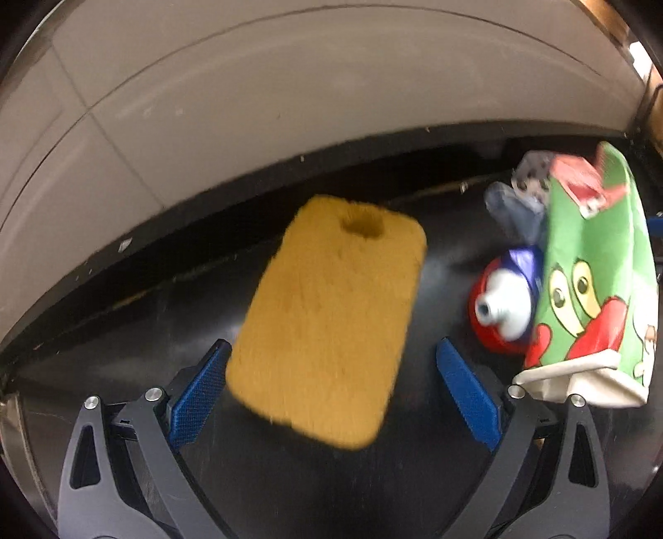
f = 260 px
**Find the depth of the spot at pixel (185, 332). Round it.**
13 cm, roughly.

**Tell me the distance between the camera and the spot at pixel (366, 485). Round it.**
9 cm or so.

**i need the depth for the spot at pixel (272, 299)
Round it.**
10 cm, roughly.

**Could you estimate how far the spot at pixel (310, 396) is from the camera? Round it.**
Close to 8 cm.

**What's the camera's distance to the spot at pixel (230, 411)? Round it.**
Maybe 11 cm.

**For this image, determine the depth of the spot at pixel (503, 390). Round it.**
It's roughly 6 cm from the lens.

